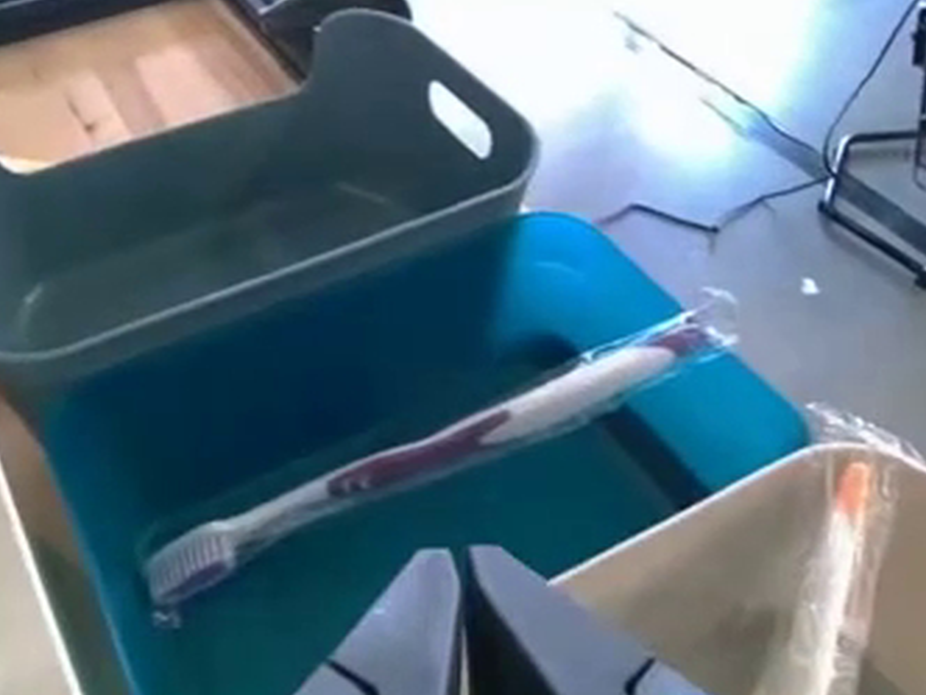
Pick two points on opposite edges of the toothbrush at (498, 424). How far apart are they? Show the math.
Actual span ≈ 18.3 cm
Opposite edges: (148, 583), (710, 329)
Span in the image = sqrt((710 - 148)^2 + (583 - 329)^2) = 617 px
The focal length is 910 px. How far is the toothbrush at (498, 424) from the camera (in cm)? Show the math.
Depth = focal length * actual span / span in the image = 910 * 18.3 / 617 = 27.0 cm
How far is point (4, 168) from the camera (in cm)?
34.8
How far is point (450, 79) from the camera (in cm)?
35.0
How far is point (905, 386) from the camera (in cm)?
146.2
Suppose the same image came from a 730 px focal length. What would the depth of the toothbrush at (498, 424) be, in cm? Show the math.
Depth = focal length * actual span / span in the image = 730 * 18.3 / 617 = 21.7 cm
